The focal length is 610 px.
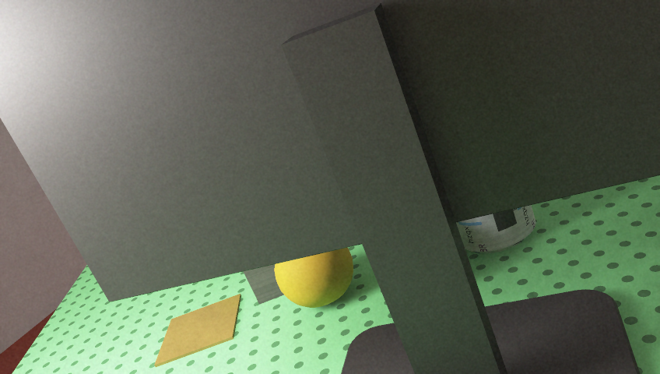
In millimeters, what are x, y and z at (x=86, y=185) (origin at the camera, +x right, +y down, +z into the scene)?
(-176, -1, 438)

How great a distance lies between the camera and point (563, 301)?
1.570ft

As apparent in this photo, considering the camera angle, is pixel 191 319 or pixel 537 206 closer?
pixel 537 206

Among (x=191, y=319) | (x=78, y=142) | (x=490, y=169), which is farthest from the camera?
(x=191, y=319)

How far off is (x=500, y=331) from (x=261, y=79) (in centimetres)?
27.0

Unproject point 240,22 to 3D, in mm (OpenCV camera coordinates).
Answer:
(-53, -98, 361)

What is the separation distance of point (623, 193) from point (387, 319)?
0.887ft

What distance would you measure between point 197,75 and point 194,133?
40mm

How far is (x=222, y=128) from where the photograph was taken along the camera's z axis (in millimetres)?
394

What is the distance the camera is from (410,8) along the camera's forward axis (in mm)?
337

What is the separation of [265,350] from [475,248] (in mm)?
229

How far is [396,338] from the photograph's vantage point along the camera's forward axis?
515 millimetres

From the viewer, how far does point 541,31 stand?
32.7cm

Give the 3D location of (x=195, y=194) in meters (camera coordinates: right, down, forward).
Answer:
(-0.093, 0.005, 0.420)

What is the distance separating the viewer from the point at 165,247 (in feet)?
1.463

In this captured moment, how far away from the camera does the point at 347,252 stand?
615 mm

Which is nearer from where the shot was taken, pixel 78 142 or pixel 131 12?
pixel 131 12

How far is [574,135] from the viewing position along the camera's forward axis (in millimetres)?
347

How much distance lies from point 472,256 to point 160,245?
1.026 feet

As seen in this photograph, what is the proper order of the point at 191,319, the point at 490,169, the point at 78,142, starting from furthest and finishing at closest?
1. the point at 191,319
2. the point at 78,142
3. the point at 490,169

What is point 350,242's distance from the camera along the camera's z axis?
410 millimetres

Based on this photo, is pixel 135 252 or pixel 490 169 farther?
pixel 135 252

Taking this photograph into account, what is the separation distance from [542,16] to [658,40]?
6.0 centimetres
